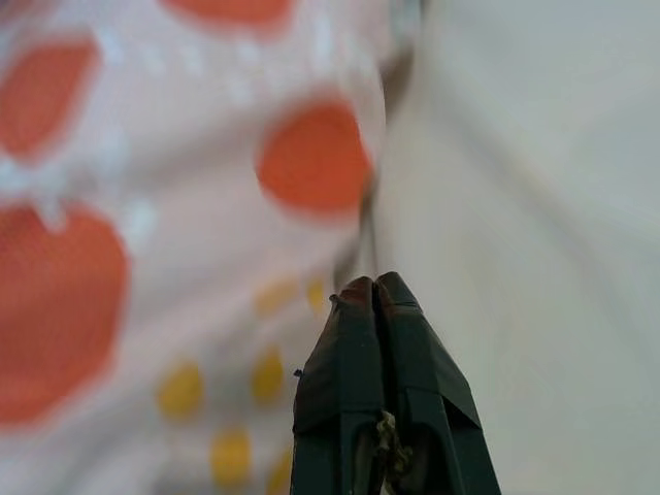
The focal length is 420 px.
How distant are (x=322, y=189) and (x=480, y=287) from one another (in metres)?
0.077

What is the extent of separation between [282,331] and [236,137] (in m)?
0.066

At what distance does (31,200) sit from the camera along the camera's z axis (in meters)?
0.117

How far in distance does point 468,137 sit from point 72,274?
0.594ft

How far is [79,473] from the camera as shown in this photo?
0.326ft

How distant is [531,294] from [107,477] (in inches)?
5.95

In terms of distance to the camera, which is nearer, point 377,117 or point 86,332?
point 86,332

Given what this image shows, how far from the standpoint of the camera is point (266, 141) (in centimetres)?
14.7

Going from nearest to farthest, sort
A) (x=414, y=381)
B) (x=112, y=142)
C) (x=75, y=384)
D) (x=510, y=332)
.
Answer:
(x=414, y=381)
(x=75, y=384)
(x=112, y=142)
(x=510, y=332)

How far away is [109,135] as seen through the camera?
0.127 metres

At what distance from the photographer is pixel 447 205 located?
0.197 m

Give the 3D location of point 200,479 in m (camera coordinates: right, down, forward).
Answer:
(-0.035, 0.064, 0.111)

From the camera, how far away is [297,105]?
0.155 m

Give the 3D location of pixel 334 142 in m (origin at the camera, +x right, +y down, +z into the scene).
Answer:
(0.002, -0.040, 0.171)

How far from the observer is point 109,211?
11.8cm

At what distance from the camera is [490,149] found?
202mm

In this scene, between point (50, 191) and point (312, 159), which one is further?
point (312, 159)

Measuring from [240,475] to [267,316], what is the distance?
4.5cm

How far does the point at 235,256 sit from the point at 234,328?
2.2 cm

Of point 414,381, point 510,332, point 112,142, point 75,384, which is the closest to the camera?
point 414,381

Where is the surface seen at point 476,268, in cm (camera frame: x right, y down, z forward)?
(6.2, 1.2, 17.7)

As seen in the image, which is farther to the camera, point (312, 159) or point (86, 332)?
point (312, 159)

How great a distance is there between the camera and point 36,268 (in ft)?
0.355
